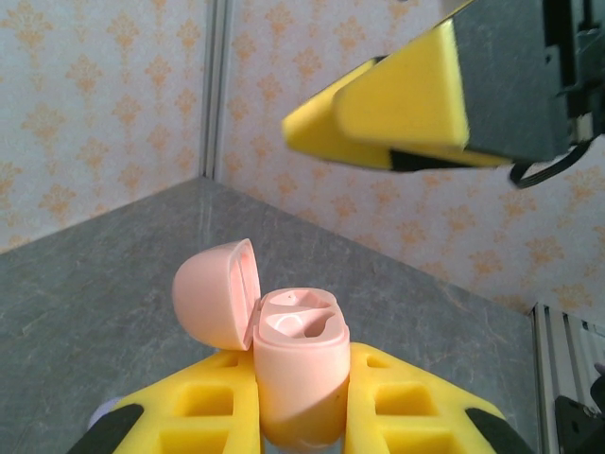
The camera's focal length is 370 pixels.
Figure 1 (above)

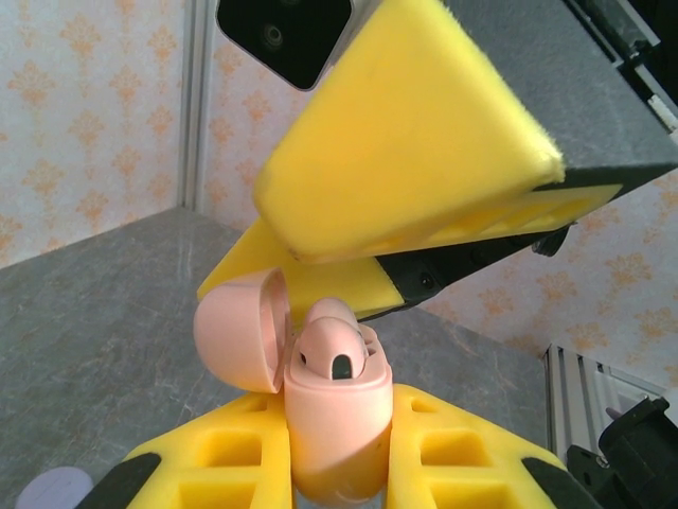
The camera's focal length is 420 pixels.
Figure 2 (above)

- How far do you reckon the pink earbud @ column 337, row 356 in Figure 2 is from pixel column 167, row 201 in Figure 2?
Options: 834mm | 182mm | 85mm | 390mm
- 834mm
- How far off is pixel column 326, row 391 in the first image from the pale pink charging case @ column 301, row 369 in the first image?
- 7mm
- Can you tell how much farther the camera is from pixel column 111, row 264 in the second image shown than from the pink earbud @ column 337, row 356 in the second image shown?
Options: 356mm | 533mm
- 533mm
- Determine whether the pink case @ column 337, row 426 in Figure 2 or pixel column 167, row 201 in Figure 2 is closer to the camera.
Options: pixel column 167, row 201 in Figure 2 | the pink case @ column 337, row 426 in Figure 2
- the pink case @ column 337, row 426 in Figure 2
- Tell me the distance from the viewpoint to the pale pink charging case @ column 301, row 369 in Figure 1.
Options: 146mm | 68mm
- 68mm
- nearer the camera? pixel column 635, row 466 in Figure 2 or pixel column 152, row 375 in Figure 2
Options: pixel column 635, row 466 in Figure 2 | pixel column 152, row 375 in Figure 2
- pixel column 635, row 466 in Figure 2
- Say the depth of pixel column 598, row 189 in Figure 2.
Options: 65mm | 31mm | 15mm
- 65mm
